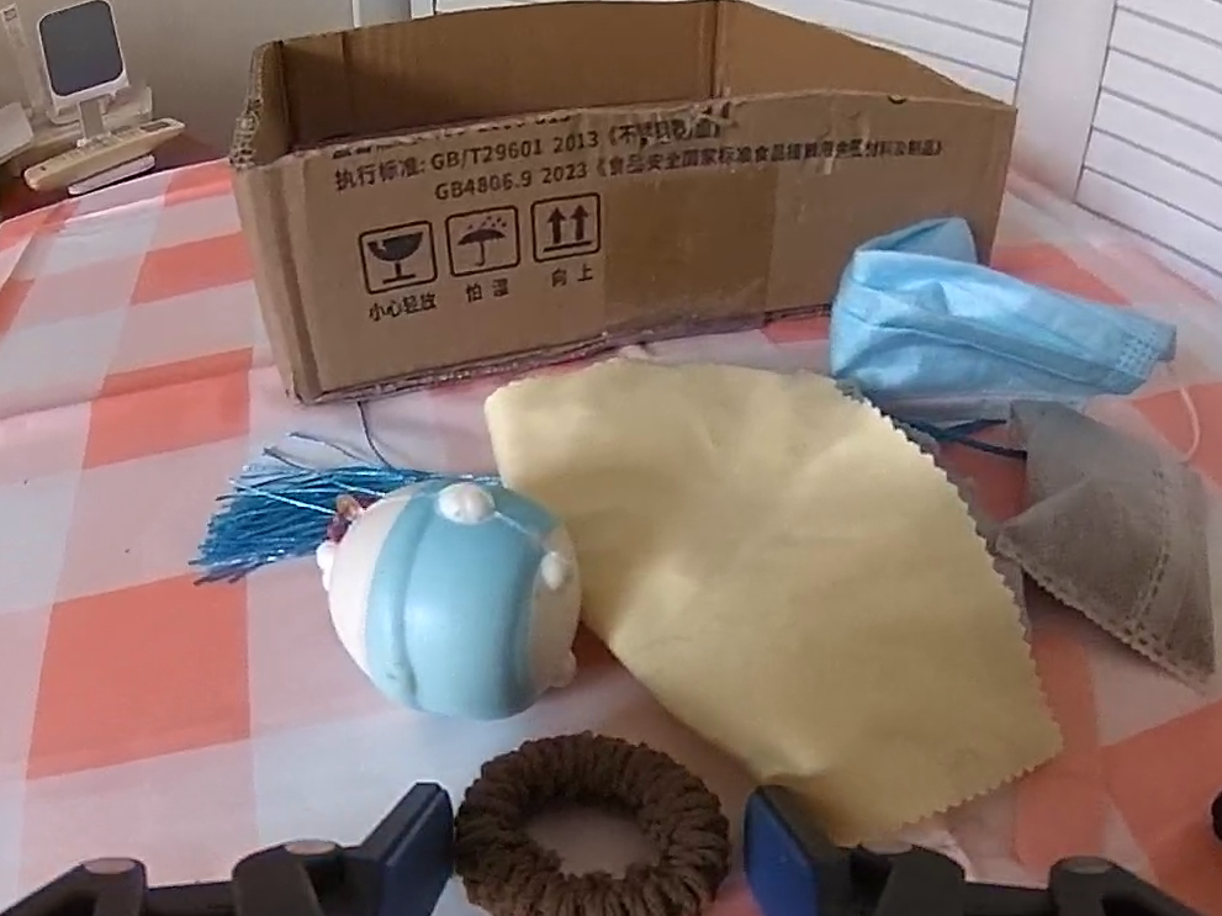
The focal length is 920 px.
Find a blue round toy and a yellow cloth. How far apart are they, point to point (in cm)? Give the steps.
Blue round toy: at (454, 610), depth ≈ 15.4 cm
Yellow cloth: at (797, 598), depth ≈ 16.8 cm
Gap in the image plane ≈ 6.1 cm
Depth gap = 16.8 - 15.4 = 1.4 cm
Distance = √(gap in the image plane² + depth gap²) = √(6.1² + 1.4²) = 6.3 cm
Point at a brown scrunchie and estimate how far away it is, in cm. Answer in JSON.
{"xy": [590, 843], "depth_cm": 15.3}
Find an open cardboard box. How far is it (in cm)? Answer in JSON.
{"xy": [612, 191], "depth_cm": 24.0}
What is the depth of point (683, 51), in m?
0.44
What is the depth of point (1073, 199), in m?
0.45
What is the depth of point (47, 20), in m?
0.52
